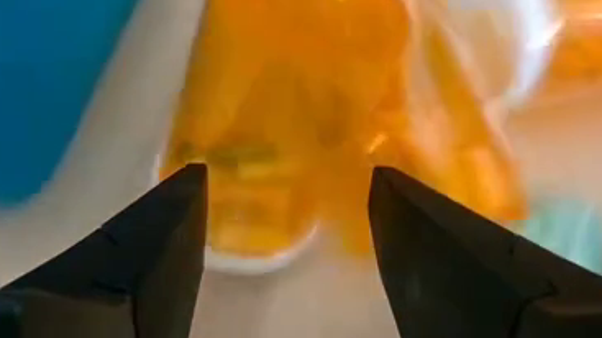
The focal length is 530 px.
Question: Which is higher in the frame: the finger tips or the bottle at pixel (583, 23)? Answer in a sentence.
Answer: In the frame, the bottle at pixel (583, 23) appears higher than the finger tips.

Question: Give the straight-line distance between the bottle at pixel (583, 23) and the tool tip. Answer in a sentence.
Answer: The bottle at pixel (583, 23) sits 94 millimeters from the gripper's fingertips.

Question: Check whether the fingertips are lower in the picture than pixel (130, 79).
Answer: Yes.

